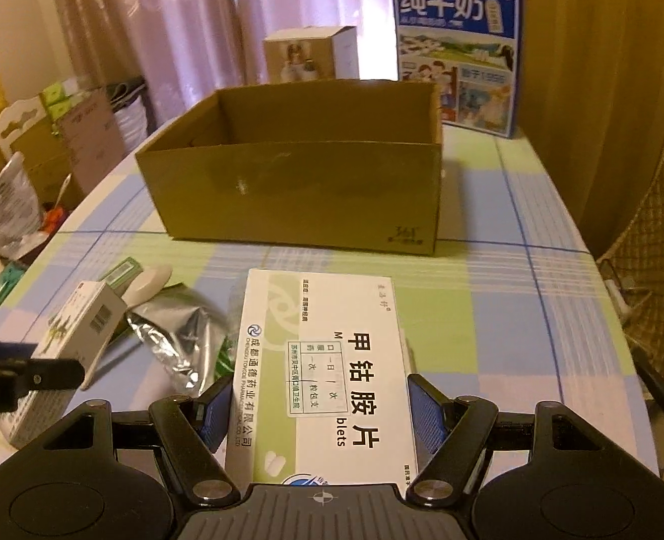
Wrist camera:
Prompt: The spot at pixel (511, 118) from the spot at pixel (451, 326), distance (centimetres)? Return JSON.
Response: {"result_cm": 43.9}

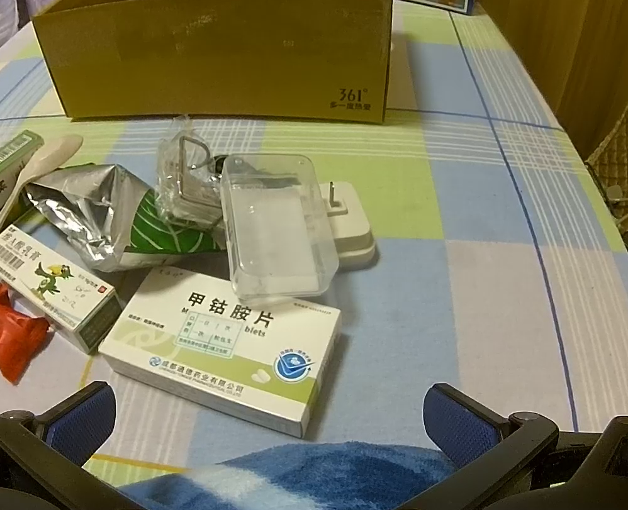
Prompt: The spot at pixel (437, 143) from the spot at pixel (576, 23), distance (centimetres)? Return JSON.
Response: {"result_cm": 64.8}

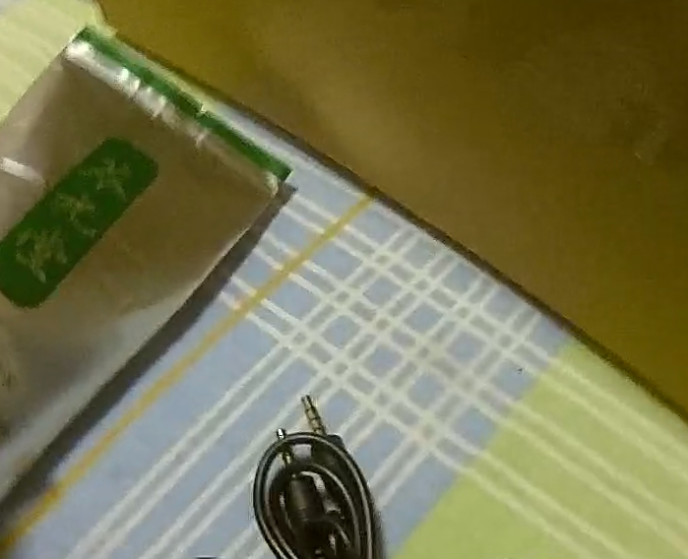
Prompt: The spot at pixel (104, 465) from the spot at pixel (295, 269), distance (centimetres)? Return JSON.
Response: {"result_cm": 7.6}

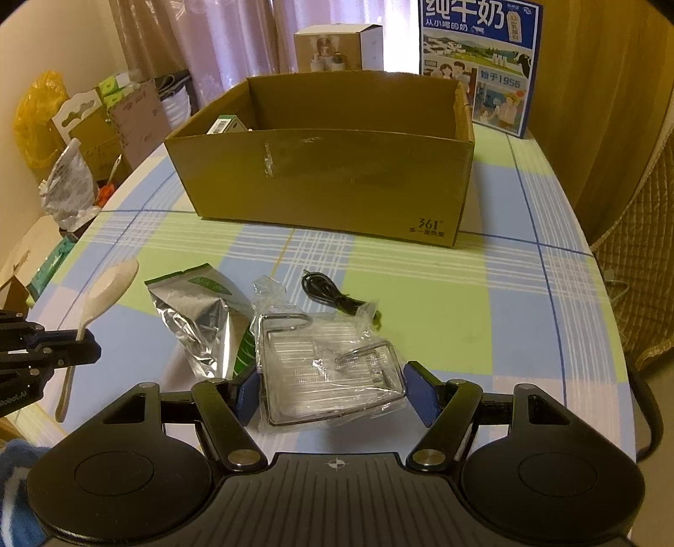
Prompt: The spot at pixel (431, 445) from the spot at pixel (78, 197), distance (centimetres)? Return JSON.
Response: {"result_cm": 134.8}

